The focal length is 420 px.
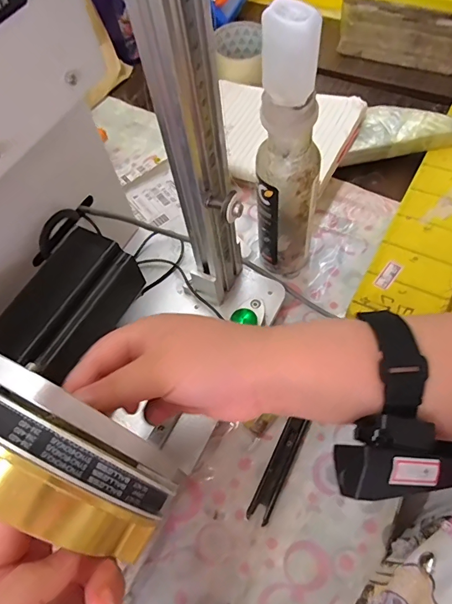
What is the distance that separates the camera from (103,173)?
377mm

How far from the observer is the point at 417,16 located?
519 millimetres

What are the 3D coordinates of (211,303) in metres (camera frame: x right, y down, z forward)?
(-0.013, 0.003, 0.396)

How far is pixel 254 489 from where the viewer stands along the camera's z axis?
1.081 ft

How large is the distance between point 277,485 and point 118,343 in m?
0.186

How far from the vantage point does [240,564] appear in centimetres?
30.5

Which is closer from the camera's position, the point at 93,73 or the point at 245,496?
the point at 93,73

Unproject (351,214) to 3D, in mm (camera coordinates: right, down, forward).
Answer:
(141, -97, 467)

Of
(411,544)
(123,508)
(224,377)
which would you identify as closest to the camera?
(123,508)

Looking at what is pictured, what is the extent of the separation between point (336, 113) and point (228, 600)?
498 millimetres

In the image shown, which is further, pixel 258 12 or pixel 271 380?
pixel 258 12

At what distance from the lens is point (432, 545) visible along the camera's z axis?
0.235 meters

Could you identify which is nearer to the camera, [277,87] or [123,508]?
[123,508]

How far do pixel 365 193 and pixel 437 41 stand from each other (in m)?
0.225

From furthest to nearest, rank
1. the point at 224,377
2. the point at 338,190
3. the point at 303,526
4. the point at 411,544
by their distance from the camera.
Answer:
the point at 338,190
the point at 303,526
the point at 411,544
the point at 224,377

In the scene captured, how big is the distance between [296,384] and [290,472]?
141mm

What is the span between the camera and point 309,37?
0.247m

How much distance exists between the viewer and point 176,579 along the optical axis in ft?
0.994

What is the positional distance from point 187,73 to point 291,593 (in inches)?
13.63

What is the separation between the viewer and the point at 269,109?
0.965ft

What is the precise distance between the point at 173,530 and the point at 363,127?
0.467 metres

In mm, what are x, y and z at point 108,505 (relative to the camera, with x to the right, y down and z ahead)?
(-48, 84, 168)

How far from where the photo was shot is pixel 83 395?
0.218 meters
